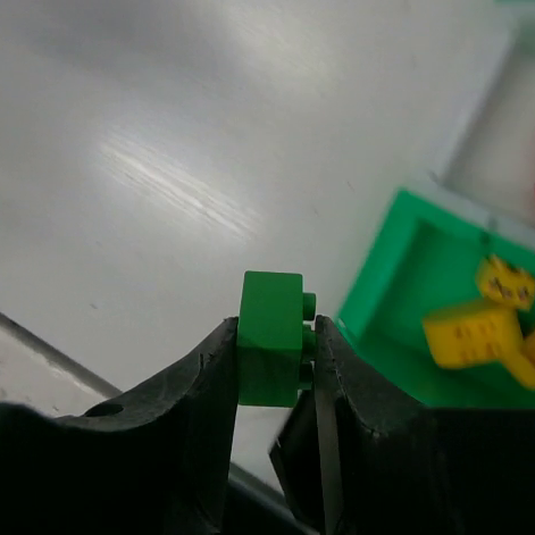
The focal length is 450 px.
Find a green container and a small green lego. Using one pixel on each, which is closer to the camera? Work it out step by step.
Green container: pixel (426, 255), depth ≈ 33.0 cm
Small green lego: pixel (275, 345), depth ≈ 12.7 cm
Depths: 12.7 < 33.0
Answer: small green lego
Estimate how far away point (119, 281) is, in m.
0.40
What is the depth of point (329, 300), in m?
0.36
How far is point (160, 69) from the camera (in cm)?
35.0
